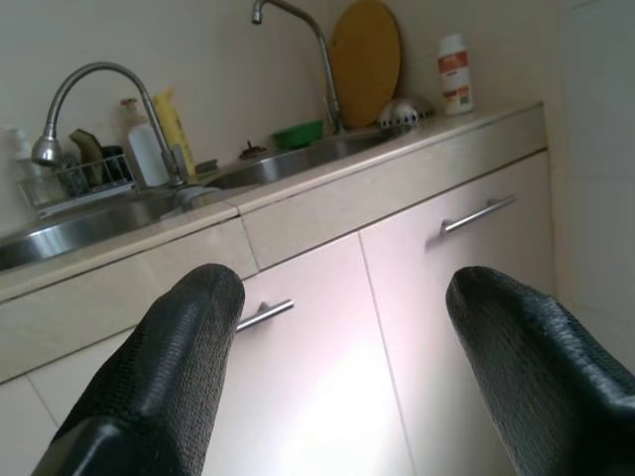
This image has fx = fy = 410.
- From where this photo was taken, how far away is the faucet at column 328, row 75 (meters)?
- About 0.986 meters.
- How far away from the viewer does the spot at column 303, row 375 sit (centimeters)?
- About 52.9 centimeters.
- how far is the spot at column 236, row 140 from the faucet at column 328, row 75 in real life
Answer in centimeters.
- About 27.7 centimeters.
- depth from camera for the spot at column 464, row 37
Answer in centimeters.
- About 74.0 centimeters.
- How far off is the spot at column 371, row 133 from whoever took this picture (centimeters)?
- About 84.5 centimeters.
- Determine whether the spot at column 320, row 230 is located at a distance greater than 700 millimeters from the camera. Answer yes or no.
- No.
